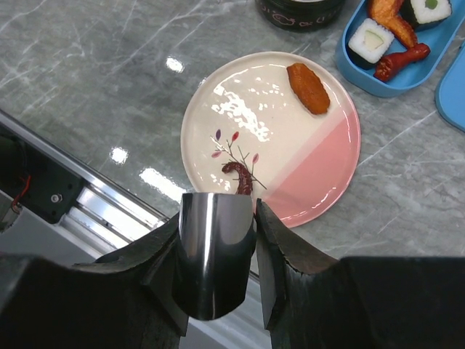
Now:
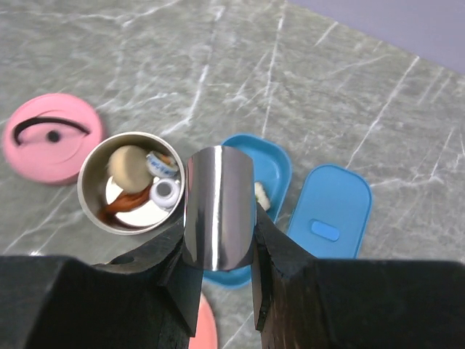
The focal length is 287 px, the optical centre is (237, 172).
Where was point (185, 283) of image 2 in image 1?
on the gripper
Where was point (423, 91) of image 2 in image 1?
out of view
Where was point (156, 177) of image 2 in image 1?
out of view
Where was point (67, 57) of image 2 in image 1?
out of view
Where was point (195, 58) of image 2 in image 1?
out of view
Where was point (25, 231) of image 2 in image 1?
[174, 16]
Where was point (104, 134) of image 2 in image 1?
out of view
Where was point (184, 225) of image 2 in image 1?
on the gripper
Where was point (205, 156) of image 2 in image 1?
moved
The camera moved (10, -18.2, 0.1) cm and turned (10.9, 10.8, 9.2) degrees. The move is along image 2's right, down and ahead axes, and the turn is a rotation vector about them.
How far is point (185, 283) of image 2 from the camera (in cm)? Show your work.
In image 1: it moves with the camera, so can't triangulate
Depth by eye ≈ 9.1 cm
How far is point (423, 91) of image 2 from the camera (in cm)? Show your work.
In image 1: out of view, so can't triangulate
Depth by eye ≈ 46.4 cm
